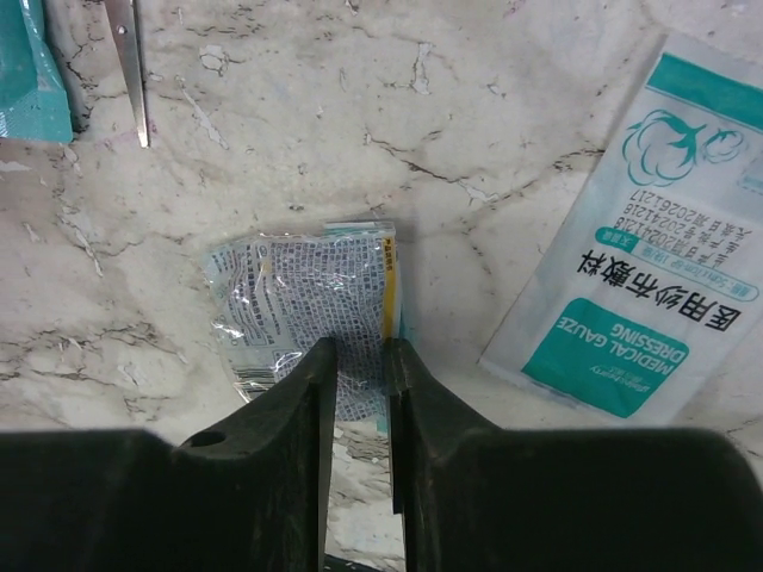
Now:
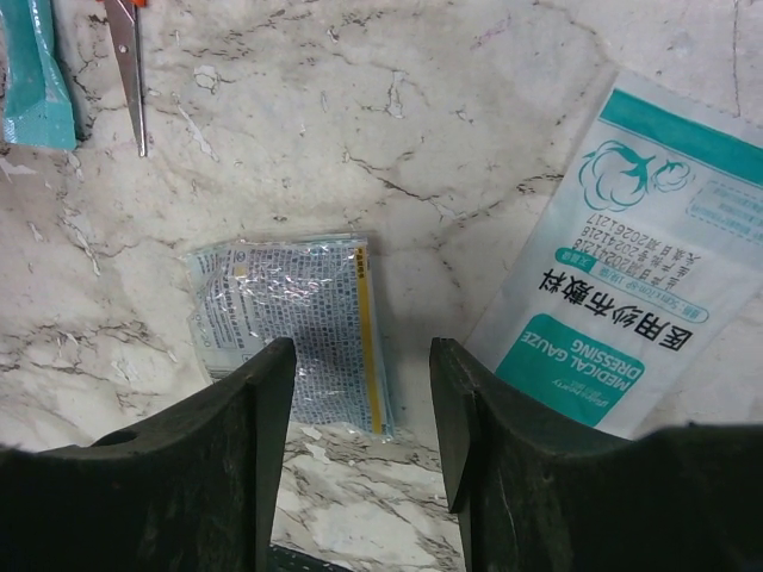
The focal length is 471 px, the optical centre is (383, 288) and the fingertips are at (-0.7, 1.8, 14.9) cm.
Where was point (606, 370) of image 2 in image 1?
[647, 354]
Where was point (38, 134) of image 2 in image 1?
[31, 126]
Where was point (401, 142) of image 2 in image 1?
[427, 120]
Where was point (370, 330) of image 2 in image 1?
[394, 323]
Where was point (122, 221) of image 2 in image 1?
[125, 217]
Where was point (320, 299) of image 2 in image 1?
[346, 295]
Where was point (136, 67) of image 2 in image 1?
[135, 49]
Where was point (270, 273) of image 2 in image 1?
[292, 268]
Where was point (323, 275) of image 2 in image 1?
[349, 269]
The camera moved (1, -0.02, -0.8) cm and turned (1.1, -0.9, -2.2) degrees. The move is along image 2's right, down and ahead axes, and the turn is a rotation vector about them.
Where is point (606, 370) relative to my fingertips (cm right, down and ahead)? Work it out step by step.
Same point in image 1: (647, 354)
Lens distortion: small
Without the rotation = (647, 354) rotated by (-1.1, 0.9, 2.2) degrees = (655, 374)
Disparity in x = 655 - 606 = 49 px
Pixels from centre = 655 - 383 = 272 px
Depth = (focal length · move right - pixels from centre · move ahead) / disparity = (471 · 1 - 272 · (-0.8)) / 49 = (471 - (-217.6)) / 49 = 688.6 / 49 = 14.1 cm
Right of the camera = (x - centre x) · depth / focal length = (606 - 383) · 14.1 / 471 = 6.7 cm
Down from the camera = (y - centre y) · depth / focal length = (370 - 288) · 14.1 / 471 = 2.5 cm
Offset = (right, down, depth) - fingertips = (6.7, 2.5, 14.1) - (-0.7, 1.8, 14.9) = (7.4, 0.7, -0.8) cm
Would closing now pinch that exact spot? no
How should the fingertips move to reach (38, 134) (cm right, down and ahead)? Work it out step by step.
Same point in image 1: (31, 126)
Lens distortion: small
Without the rotation = (31, 126) rotated by (-1.1, 0.9, 2.2) degrees = (51, 125)
Disparity in x = 51 - 38 = 13 px
Pixels from centre = 51 - 383 = -332 px
Depth = (focal length · move right - pixels from centre · move ahead) / disparity = (471 · 1 - (-332) · (-0.8)) / 13 = (471 - 265.6) / 13 = 205.4 / 13 = 15.8 cm
Right of the camera ≈ -11.8 cm
Down from the camera ≈ -5.3 cm
Offset = (right, down, depth) - fingertips = (-11.8, -5.3, 15.8) - (-0.7, 1.8, 14.9) = (-11.1, -7.1, 0.9) cm
Would closing now pinch that exact spot? no
